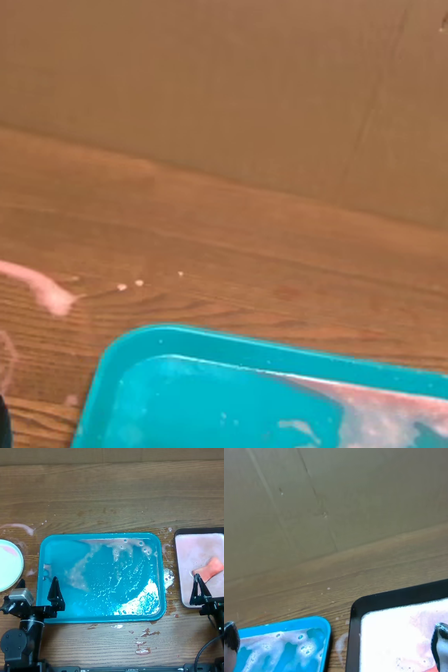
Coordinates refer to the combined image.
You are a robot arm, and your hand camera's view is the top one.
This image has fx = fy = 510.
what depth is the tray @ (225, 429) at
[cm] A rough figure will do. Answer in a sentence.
The distance between the lens and the tray @ (225, 429) is 29 cm.
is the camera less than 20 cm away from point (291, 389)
nope
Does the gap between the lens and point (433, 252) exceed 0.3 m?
yep
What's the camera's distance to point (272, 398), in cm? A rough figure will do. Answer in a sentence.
In this image, the depth of point (272, 398) is roughly 32 cm.
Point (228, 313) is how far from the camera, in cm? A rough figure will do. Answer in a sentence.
Point (228, 313) lies at roughly 39 cm from the camera.
